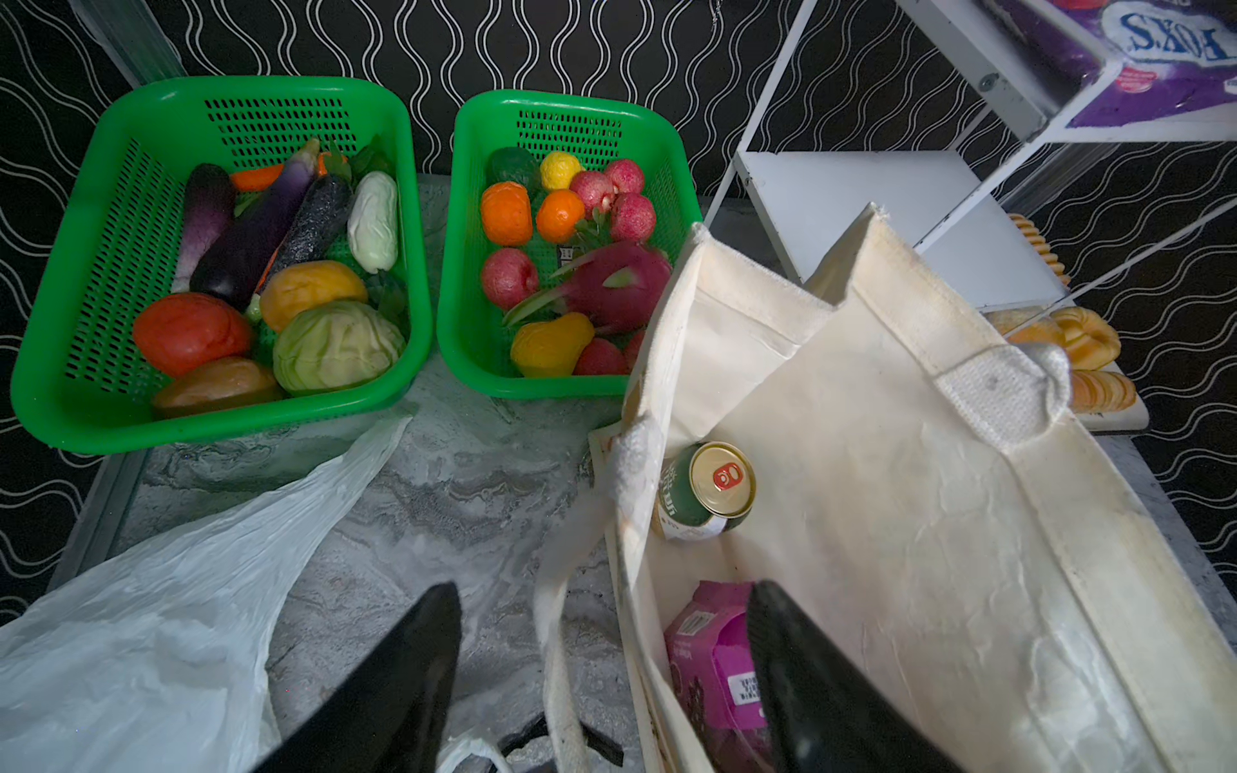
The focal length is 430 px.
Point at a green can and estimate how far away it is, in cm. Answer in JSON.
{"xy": [706, 489], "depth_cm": 32.1}
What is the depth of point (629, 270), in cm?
42.9
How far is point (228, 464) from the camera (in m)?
0.38
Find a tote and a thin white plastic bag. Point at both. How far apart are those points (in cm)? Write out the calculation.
Tote: pixel (947, 524), depth ≈ 20.9 cm
Thin white plastic bag: pixel (135, 653), depth ≈ 22.4 cm
Difference across the image ≈ 41.4 cm
Depth difference = 22.4 - 20.9 = 1.5 cm
Total distance = sqrt(difference across the image^2 + depth difference^2) = sqrt(41.4^2 + 1.5^2) = 41.4 cm
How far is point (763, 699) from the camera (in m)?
0.09
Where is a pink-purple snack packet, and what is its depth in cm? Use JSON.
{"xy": [706, 634], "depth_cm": 27.6}
